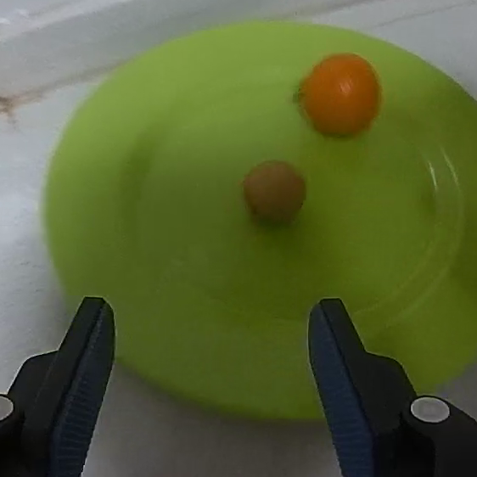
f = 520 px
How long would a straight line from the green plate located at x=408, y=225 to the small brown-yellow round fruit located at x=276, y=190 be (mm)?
63 mm
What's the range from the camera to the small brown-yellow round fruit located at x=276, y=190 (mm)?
209 mm
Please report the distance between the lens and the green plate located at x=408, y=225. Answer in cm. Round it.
22 cm
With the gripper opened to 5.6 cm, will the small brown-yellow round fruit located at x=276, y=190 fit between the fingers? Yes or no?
yes
